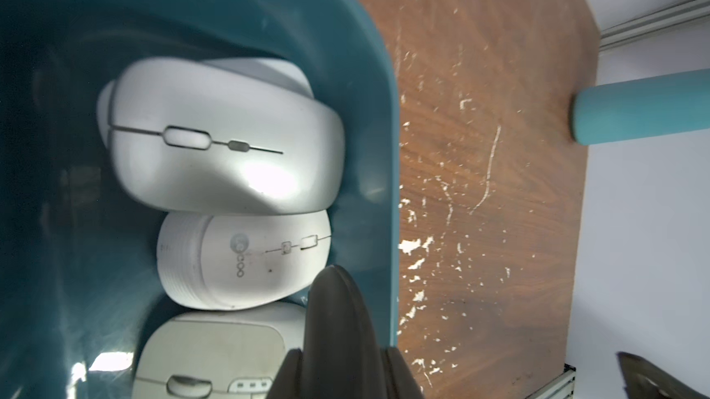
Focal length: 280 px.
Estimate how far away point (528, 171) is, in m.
0.410
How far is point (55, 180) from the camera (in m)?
0.114
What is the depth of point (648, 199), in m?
0.531
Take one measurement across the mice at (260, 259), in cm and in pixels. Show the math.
Physical size ≈ 9.2 cm
Opposite edges: (158, 261), (327, 259)
Size in pixels = √((327 − 158)² + (261 − 259)²) = 169 px
